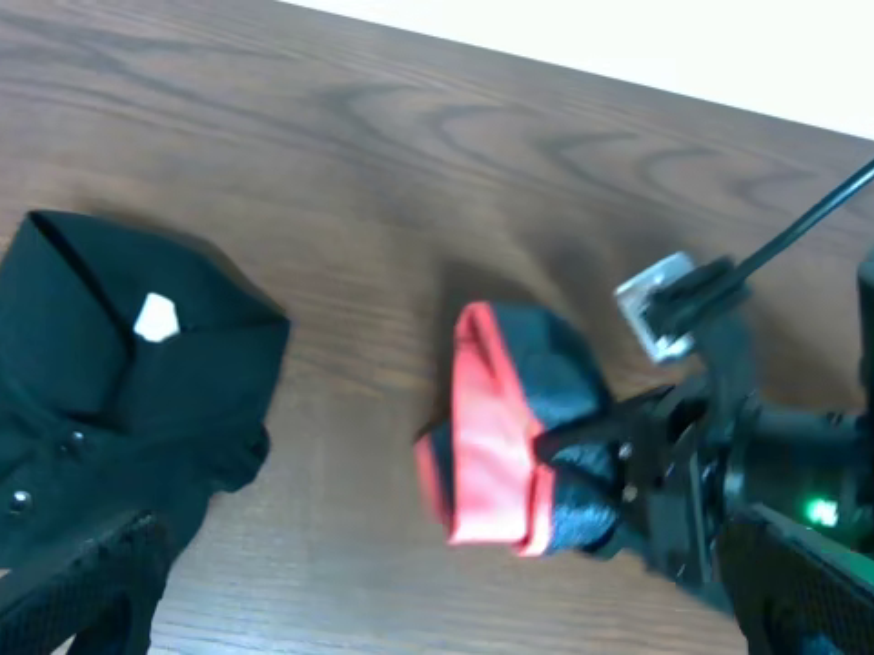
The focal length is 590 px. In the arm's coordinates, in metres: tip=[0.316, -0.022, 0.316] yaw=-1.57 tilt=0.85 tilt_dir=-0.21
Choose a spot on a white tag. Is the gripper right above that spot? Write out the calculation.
White tag: at (155, 317)
Spot straight below the gripper: (327, 550)
Error right in the picture ~ -0.126 m
Error up in the picture ~ 0.142 m
Picture right, in the arm's axes = (cos(yaw), sin(yaw)) = (cos(-1.57), sin(-1.57)) = (0.001, -1.000)
Picture up, in the arm's axes = (-sin(yaw), cos(yaw)) = (1.000, 0.001)
Move = error right * picture right + error up * picture up = -0.126 * (0.001, -1.000) + 0.142 * (1.000, 0.001) = (0.142, 0.126) m
Target = tip + move = (0.316, -0.022) + (0.142, 0.126) = (0.458, 0.104) m
Length of the move = sqrt(0.142**2 + 0.126**2) = 0.190 m
Lined up (within 0.02 m)? 0.190 >= 0.02, so no
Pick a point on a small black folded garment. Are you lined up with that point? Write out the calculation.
Small black folded garment: at (81, 384)
Spot straight below the gripper: (327, 550)
Error right in the picture ~ -0.154 m
Error up in the picture ~ 0.088 m
Picture right, in the arm's axes = (cos(yaw), sin(yaw)) = (cos(-1.57), sin(-1.57)) = (0.001, -1.000)
Picture up, in the arm's axes = (-sin(yaw), cos(yaw)) = (1.000, 0.001)
Move = error right * picture right + error up * picture up = -0.154 * (0.001, -1.000) + 0.088 * (1.000, 0.001) = (0.088, 0.154) m
Target = tip + move = (0.316, -0.022) + (0.088, 0.154) = (0.404, 0.132) m
Length of the move = sqrt(0.088**2 + 0.154**2) = 0.177 m
Lined up (within 0.02 m)? 0.177 >= 0.02, so no
